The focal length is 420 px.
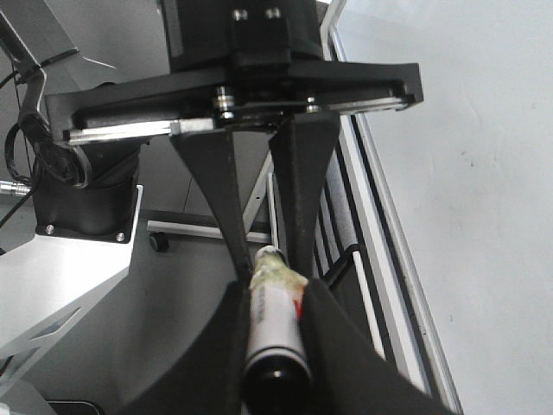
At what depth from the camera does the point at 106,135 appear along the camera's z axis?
167 millimetres

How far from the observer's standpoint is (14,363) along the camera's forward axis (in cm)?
46.2

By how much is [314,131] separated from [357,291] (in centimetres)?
44.4

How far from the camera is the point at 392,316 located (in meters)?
0.464

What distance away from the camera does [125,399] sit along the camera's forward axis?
1008 millimetres

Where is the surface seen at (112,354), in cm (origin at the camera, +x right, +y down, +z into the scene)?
(-41.6, 38.9, 106.2)

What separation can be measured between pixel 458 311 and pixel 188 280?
3.239ft

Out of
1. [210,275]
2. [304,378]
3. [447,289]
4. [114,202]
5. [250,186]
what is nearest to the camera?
[304,378]

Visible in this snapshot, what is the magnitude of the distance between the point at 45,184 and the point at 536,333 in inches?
16.66

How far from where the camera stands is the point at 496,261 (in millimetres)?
346

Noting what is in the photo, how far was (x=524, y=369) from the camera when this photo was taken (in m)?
0.310

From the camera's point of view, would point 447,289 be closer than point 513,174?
No

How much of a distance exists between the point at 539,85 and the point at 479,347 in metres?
0.214

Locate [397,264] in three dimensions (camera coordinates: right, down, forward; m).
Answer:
(0.137, 0.076, 0.493)

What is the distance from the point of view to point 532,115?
1.082ft

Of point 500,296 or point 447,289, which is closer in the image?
point 500,296

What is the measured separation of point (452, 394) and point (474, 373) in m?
0.035

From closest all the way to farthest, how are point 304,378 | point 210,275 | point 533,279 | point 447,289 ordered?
1. point 304,378
2. point 533,279
3. point 447,289
4. point 210,275

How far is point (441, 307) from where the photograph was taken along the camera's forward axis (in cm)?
40.2

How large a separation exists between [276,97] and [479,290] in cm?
27.7

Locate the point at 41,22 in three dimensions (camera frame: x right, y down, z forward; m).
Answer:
(-0.190, -0.140, 0.338)

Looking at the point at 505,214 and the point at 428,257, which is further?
the point at 428,257

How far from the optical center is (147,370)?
3.493 feet
